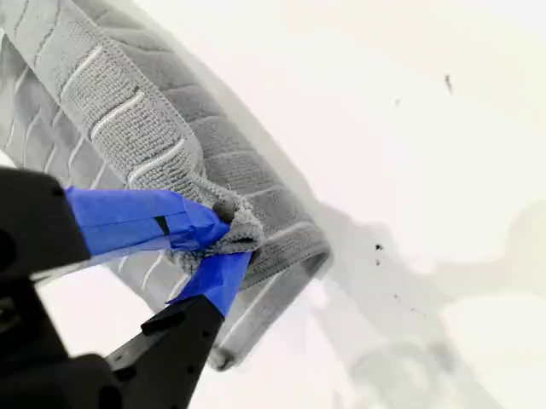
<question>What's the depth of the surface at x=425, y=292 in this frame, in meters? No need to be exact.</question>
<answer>Looks like 0.18 meters.</answer>
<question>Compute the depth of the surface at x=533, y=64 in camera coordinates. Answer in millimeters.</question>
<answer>It's 140 millimeters away.</answer>
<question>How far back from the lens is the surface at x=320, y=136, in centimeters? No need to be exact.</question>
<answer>19 centimeters, roughly.</answer>
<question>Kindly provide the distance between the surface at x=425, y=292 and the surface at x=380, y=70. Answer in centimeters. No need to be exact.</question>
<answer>Just about 10 centimeters.</answer>
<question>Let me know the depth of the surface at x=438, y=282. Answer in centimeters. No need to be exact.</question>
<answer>17 centimeters or so.</answer>
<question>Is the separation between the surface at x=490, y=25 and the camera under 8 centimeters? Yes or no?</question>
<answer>No.</answer>
